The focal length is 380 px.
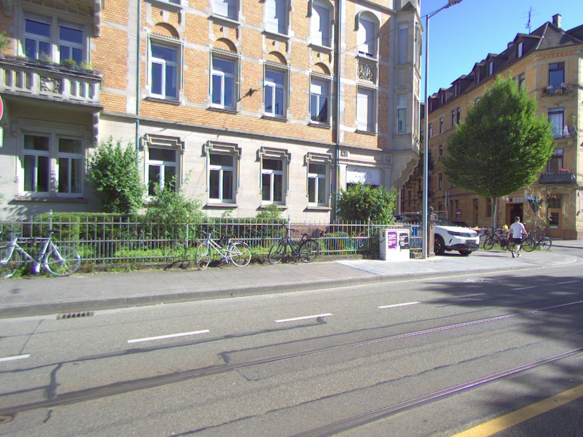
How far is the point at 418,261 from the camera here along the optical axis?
12.1 meters

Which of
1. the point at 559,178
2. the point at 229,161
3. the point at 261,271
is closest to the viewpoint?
the point at 261,271

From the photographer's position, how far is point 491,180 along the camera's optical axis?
65.2ft

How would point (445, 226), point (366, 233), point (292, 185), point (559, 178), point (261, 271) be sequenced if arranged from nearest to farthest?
point (261, 271), point (366, 233), point (445, 226), point (292, 185), point (559, 178)

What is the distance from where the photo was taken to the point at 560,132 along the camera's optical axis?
30500mm

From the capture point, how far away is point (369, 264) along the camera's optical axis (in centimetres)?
1109

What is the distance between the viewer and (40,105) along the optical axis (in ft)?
44.8

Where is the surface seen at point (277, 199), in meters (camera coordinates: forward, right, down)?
(18.32, -0.65, -0.90)

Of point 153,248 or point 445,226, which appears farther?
point 445,226

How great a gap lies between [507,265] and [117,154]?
1421cm

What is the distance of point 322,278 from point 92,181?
10.0 m

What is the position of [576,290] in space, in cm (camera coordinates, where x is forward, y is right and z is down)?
(765, 599, 146)

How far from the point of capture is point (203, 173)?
1640cm

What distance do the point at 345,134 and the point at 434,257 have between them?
887 centimetres

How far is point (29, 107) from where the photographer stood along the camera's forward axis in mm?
13490

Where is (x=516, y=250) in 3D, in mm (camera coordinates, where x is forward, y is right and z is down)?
(16213, 9940, 1351)

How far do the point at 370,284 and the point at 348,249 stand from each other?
13.6ft

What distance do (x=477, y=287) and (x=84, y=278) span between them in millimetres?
8333

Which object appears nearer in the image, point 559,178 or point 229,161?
point 229,161

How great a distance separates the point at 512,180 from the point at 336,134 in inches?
385

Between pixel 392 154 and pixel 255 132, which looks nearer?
pixel 255 132

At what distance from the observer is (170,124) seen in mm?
15751

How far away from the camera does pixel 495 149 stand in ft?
65.0
